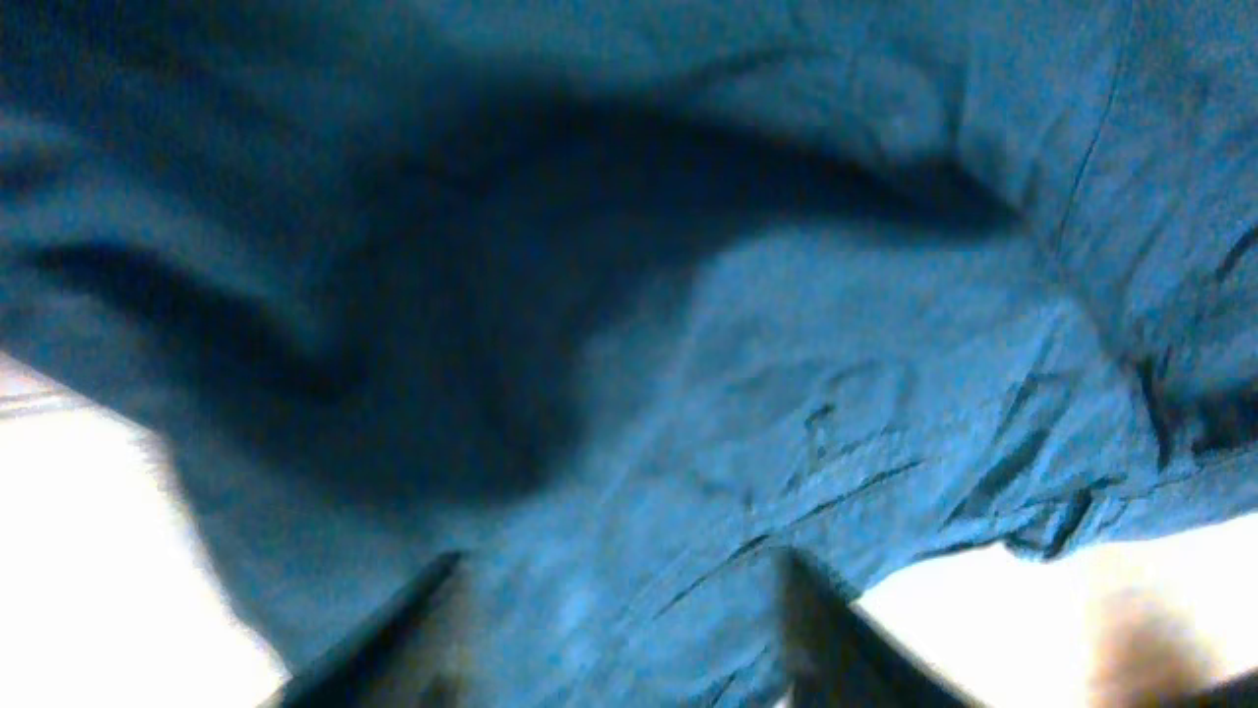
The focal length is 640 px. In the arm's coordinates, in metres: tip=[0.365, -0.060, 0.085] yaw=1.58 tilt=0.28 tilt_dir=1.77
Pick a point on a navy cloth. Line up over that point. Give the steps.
Navy cloth: at (614, 294)
Where the gripper would land: (539, 357)
Gap right in the picture ≈ 0.021 m
Gap up in the picture ≈ 0.016 m
Picture right, in the arm's axes = (cos(yaw), sin(yaw)) = (cos(1.58), sin(1.58)) = (-0.009, 1.000)
Picture up, in the arm's axes = (-sin(yaw), cos(yaw)) = (-1.000, -0.009)
Move = gap right · picture right + gap up · picture up = 0.021 · (-0.009, 1.000) + 0.016 · (-1.000, -0.009) = (-0.016, 0.021) m
New position = tip + move = (0.365, -0.060) + (-0.016, 0.021) = (0.349, -0.039) m
Length of the move = √((-0.016)² + 0.021²) = 0.026 m
Lined up before moving (within 0.02 m)? 0.026 ≥ 0.02, so no
